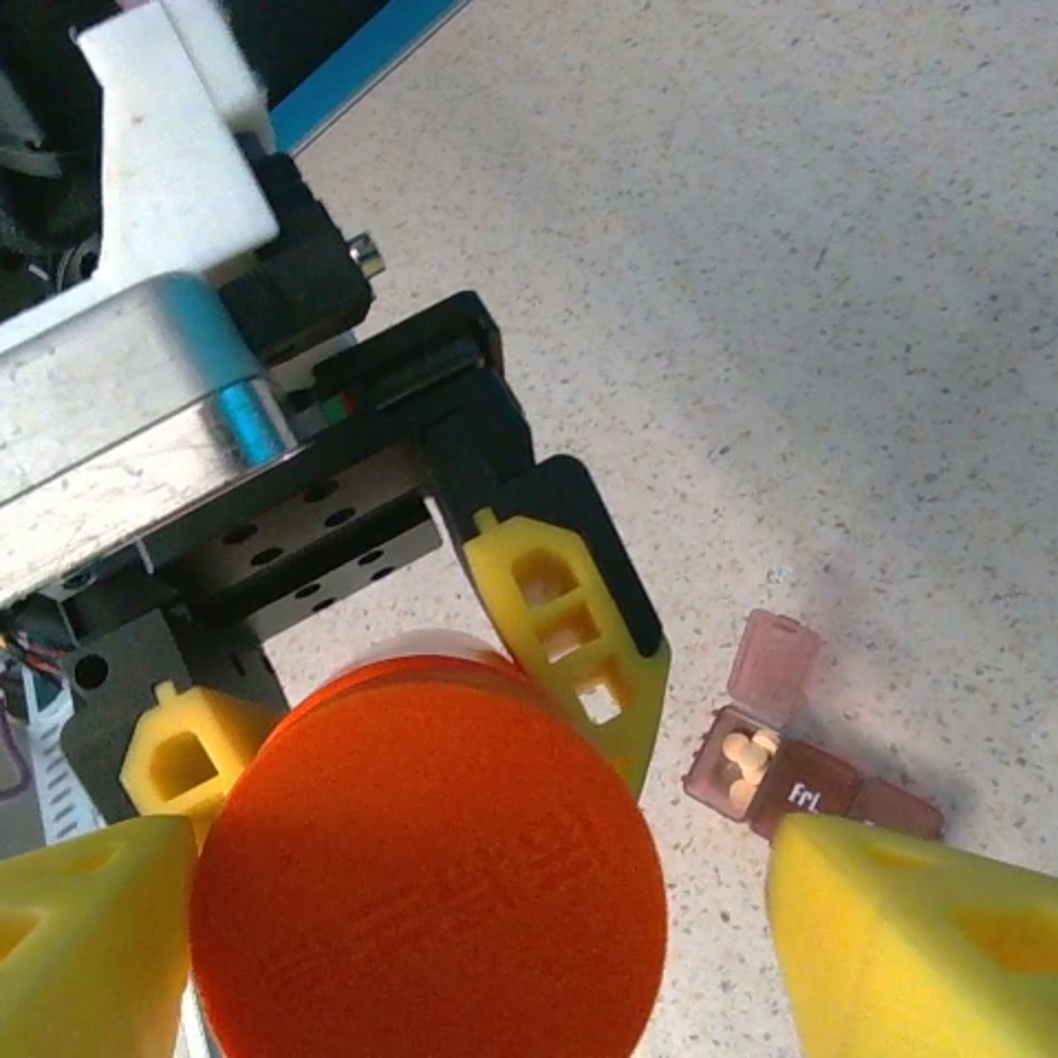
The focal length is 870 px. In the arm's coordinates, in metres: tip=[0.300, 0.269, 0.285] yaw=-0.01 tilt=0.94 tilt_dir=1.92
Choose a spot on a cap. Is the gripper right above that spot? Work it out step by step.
Cap: at (426, 882)
Spot straight below the gripper: (485, 858)
Error right in the picture ≈ -0.002 m
Error up in the picture ≈ -0.003 m
Picture right, in the arm's axes = (cos(yaw), sin(yaw)) = (cos(-0.01), sin(-0.01)) = (1.000, -0.010)
Picture up, in the arm's axes = (-sin(yaw), cos(yaw)) = (0.010, 1.000)
Move = error right × picture right + error up × picture up = -0.002 × (1.000, -0.010) + (-0.003) × (0.010, 1.000) = (-0.002, -0.003) m
Goal = tip + move = (0.300, 0.269) + (-0.002, -0.003) = (0.298, 0.266) m
Distance to move = √((-0.002)² + (-0.003)²) = 0.004 m
Lined up (within 0.02 m)? 0.004 < 0.02, so yes
